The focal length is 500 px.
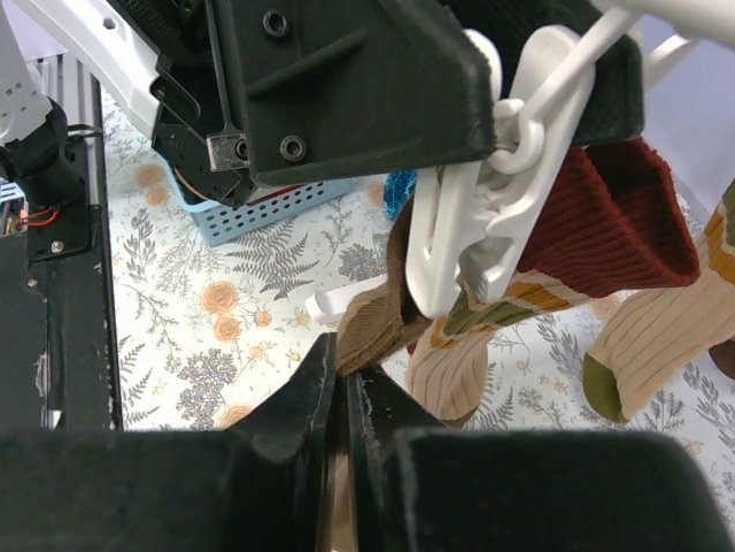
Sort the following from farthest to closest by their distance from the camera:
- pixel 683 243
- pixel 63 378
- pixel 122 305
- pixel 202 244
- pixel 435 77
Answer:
pixel 202 244, pixel 122 305, pixel 63 378, pixel 683 243, pixel 435 77

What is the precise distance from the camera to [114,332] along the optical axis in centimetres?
52.4

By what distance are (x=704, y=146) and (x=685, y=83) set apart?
0.083 metres

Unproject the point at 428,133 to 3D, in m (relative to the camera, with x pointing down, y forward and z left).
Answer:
(-0.023, 0.082, -0.010)

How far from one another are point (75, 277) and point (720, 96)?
776 millimetres

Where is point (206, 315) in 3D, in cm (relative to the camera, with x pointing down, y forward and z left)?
(4.3, 53.3, 17.6)

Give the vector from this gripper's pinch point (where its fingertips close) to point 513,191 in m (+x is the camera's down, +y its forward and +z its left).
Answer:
(-0.035, -0.059, -0.033)

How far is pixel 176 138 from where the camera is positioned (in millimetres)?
264

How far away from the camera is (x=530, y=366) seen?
1.702 ft

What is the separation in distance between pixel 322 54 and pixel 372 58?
0.061 feet

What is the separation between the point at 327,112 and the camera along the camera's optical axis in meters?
0.113

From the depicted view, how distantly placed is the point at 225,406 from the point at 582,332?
0.382 meters

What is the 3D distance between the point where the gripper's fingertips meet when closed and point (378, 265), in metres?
0.430

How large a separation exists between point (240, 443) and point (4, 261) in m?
0.668

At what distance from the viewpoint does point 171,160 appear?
0.918 ft

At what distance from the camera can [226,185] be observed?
27.4cm

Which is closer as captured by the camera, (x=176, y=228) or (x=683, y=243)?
(x=683, y=243)

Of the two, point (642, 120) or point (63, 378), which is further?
point (63, 378)

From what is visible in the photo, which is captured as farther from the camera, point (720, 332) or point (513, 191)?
point (720, 332)

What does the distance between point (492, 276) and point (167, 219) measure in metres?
0.573

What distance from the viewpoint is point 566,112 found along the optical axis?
81mm

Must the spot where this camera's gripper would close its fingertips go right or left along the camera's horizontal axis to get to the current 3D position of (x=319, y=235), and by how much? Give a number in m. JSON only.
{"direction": "left", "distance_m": 0.050}

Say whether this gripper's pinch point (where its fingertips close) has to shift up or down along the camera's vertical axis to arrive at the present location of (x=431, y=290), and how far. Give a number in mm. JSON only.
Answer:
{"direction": "up", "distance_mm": 17}

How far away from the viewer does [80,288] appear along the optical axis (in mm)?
544

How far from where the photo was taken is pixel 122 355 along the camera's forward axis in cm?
50.6

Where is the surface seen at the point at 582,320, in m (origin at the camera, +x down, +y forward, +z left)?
(0.048, 0.549, -0.234)

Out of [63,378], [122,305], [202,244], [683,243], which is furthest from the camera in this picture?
[202,244]
